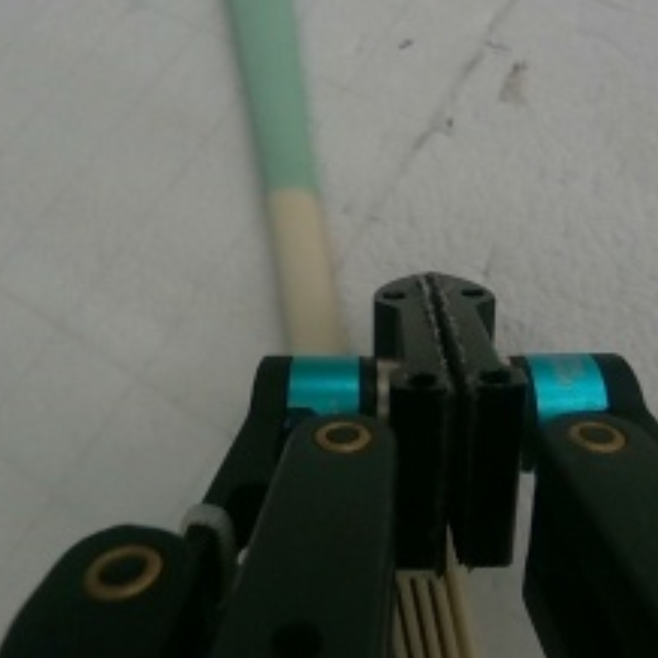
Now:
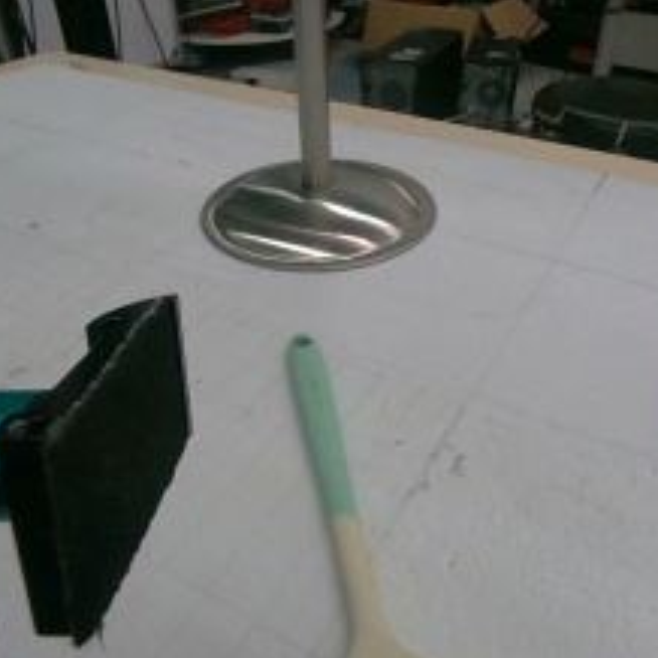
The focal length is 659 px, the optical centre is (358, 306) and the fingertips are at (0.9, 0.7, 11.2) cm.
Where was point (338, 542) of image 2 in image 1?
[279, 239]
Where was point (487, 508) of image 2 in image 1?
[563, 165]
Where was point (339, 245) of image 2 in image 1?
out of view
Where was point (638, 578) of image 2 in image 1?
out of view
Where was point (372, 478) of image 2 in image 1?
[352, 114]
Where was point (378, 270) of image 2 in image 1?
out of view
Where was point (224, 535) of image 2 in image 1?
[92, 226]
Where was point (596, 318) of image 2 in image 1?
out of view
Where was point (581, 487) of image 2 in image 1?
out of view
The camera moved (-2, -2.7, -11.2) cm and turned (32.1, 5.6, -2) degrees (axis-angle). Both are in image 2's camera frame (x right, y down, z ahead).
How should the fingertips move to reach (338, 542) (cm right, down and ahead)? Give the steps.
Same point in image 1: (279, 239)
Lens distortion: small
Corrected for the turn = (279, 239) rotated by (-32.1, -5.6, 2) degrees = (194, 630)
Parallax in x = 194 - 338 = -144 px
Pixels from centre = 194 - 358 = -164 px
Depth = (focal length * move right - pixels from centre * move ahead) / parallax = (659 * (-2) - (-164) * (-11.2)) / (-144) = (-1318 - 1836.8) / (-144) = -3154.8 / (-144) = 21.9 cm
Right of the camera = (x - centre x) * depth / focal length = (338 - 358) * 21.9 / 659 = -0.7 cm
Down from the camera = (y - centre y) * depth / focal length = (542 - 306) * 21.9 / 659 = 7.8 cm
Offset = (right, down, depth) - fingertips = (-0.7, 7.8, 21.9) - (0.9, 0.7, 11.2) = (-1.6, 7.1, 10.7) cm
Between the fingers? no
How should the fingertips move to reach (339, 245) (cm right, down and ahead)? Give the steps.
Same point in image 1: out of view, so can't triangulate
Depth ≈ 37.7 cm
Right of the camera = (x - centre x) * depth / focal length = (339 - 358) * 37.7 / 659 = -1.1 cm
Down from the camera = (y - centre y) * depth / focal length = (245 - 306) * 37.7 / 659 = -3.5 cm
Offset = (right, down, depth) - fingertips = (-1.1, -3.5, 37.7) - (0.9, 0.7, 11.2) = (-2.0, -4.2, 26.5) cm
Between the fingers? no
